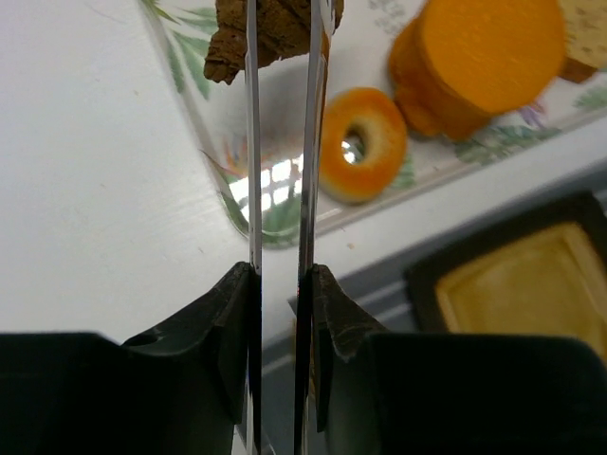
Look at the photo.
- camera-nearest of the floral tray at [212, 142] and the bread at [231, 47]: the bread
- point [189, 223] depth value: 33.7cm
- distance from the bread at [231, 47] to the floral tray at [212, 142]: 14.3cm
- distance point [189, 223] to point [193, 282]: 5.3cm
- point [466, 113] distance to camera: 28.0cm
